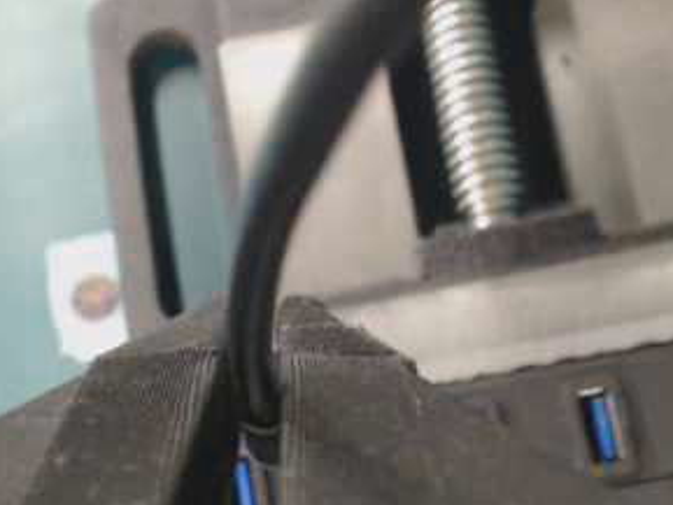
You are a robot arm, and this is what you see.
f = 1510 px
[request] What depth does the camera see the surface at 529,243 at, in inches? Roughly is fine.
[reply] 11 in or so.
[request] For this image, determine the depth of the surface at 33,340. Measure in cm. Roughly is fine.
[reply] Roughly 33 cm.
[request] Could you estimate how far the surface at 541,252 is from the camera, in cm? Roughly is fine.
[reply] Maybe 27 cm.
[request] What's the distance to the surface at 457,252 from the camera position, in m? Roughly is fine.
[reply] It's 0.28 m away.
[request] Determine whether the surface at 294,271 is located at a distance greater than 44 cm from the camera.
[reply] No.
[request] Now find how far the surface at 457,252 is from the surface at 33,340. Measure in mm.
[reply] Somewhere around 108 mm.
